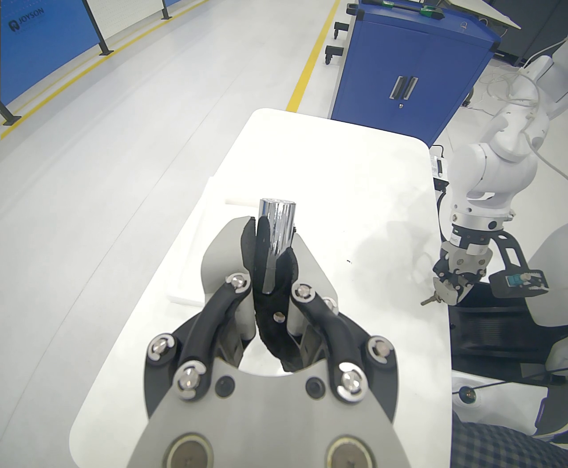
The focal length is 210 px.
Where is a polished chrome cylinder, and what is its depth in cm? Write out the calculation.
Pixel: (278, 212)
Edges: (269, 292), (278, 199)
Span in pixels = sqrt((278 - 269)^2 + (292 - 199)^2) = 93 px
Physical span ≈ 5.2 cm
Depth = focal length * physical span / span in pixels = 210 * 5.2 / 93 = 11.7 cm
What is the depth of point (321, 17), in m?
3.111
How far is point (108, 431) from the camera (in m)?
0.303
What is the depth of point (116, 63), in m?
2.291
